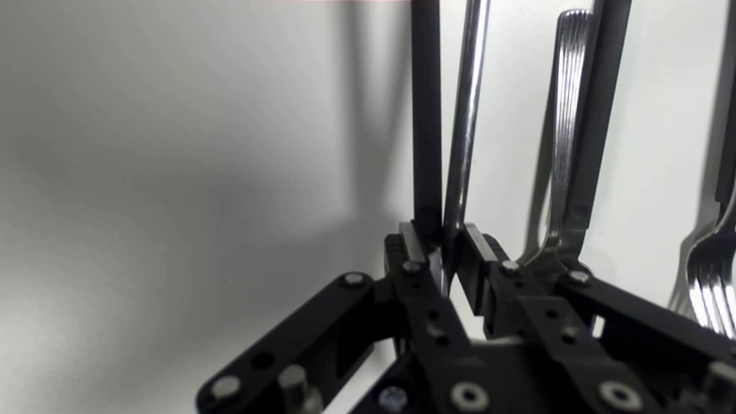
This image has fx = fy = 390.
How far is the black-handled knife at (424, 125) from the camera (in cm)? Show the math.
Real span ≈ 1.1 cm
Edges: (412, 125), (441, 125)
Apparent span = 441 - 412 = 29 px
Distance = focal length · real span / apparent span = 390 · 1.1 / 29 = 14.8 cm
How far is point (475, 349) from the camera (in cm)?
8.9
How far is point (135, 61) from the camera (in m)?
0.176
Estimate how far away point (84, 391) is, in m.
0.245
